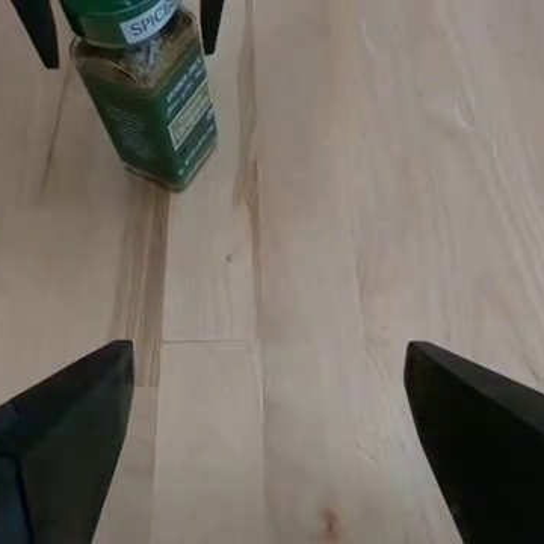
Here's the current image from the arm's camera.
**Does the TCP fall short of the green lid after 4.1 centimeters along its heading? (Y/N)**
Y.

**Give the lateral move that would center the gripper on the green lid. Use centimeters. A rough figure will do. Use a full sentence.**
The horizontal offset in the image from the tool tip to the green lid is 5 centimeters to the left.

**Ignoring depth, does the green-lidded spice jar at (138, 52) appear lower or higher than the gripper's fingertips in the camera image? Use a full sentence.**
The green-lidded spice jar at (138, 52) is higher in the camera image.

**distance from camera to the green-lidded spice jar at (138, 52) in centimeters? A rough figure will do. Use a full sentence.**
The range from the camera to the green-lidded spice jar is 19 centimeters.

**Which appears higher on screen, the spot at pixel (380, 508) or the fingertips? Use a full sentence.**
The fingertips are higher in the camera image.

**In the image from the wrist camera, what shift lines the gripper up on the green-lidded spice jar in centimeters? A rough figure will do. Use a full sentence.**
Aligning the claw with the green-lidded spice jar in the end effector's frame takes 4 centimeters to the left and 7 centimeters up.

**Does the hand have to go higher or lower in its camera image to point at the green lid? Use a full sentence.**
For pointing at the green lid, the required shift in the wrist image is up.

